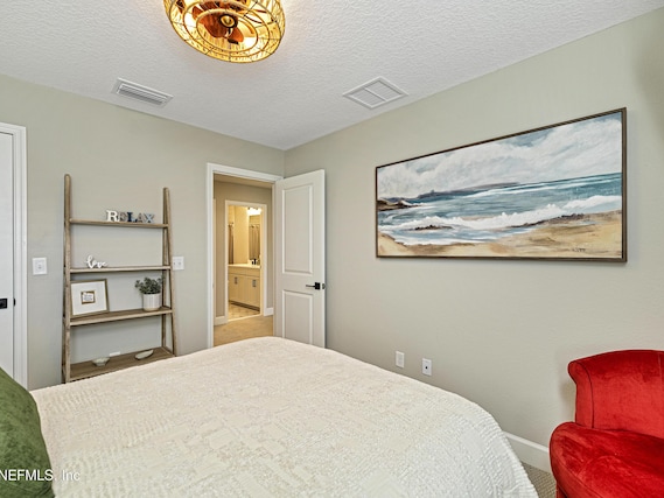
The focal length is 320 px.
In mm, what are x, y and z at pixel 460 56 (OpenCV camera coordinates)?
(791, -1192, 2026)

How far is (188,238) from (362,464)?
2.69 m

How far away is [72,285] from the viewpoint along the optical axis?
241 cm

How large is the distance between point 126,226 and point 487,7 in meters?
2.89

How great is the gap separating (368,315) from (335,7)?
2282 mm

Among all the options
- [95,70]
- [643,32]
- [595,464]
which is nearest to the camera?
[595,464]

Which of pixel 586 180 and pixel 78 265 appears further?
pixel 78 265

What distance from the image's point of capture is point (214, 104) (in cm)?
263

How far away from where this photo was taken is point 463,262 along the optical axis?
2348mm

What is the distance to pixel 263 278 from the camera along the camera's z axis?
621 cm

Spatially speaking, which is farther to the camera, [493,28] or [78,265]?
[78,265]

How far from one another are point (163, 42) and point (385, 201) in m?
1.88

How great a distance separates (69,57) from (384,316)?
2877 millimetres

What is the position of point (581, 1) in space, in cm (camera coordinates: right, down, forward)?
(121, -121, 161)

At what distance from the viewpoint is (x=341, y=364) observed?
5.55ft

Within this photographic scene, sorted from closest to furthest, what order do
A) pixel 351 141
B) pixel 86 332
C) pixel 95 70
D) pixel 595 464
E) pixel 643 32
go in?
pixel 595 464
pixel 643 32
pixel 95 70
pixel 86 332
pixel 351 141

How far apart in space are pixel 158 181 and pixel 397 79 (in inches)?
85.7

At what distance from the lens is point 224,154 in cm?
331

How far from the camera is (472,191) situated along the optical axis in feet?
7.44

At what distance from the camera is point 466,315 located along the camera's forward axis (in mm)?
2337

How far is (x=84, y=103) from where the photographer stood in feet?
8.09

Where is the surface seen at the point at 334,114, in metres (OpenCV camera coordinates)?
(0.02, -1.19, 2.87)

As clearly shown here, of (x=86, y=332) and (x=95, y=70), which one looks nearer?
(x=95, y=70)
